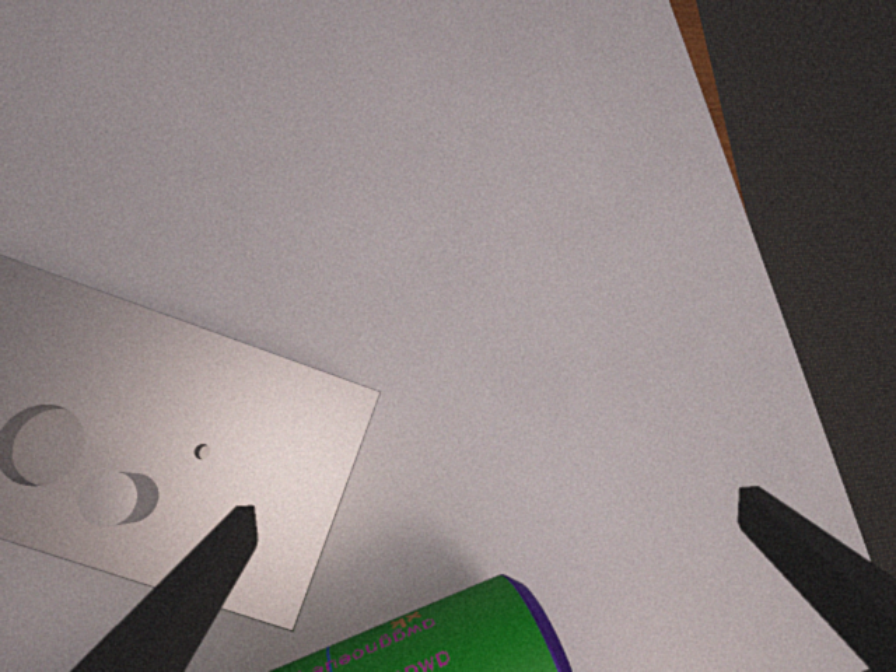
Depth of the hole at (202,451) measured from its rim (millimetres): 8 mm
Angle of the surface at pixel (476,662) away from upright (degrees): 58°
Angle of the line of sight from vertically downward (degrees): 18°
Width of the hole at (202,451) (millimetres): 5 mm
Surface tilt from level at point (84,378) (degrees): 0°
